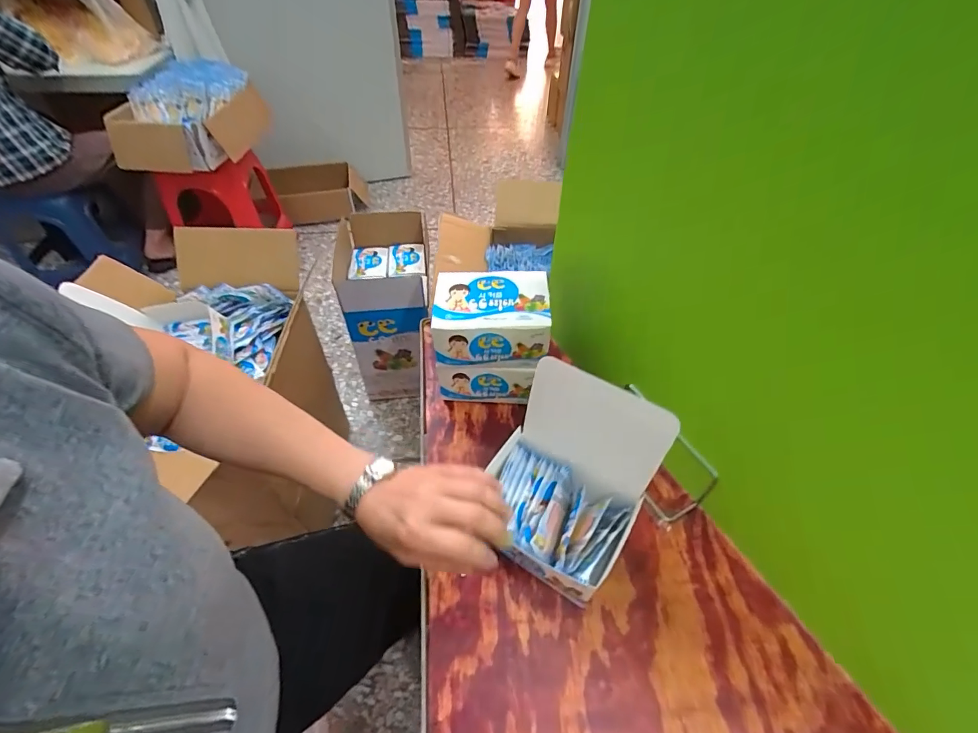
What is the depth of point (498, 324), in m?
0.51
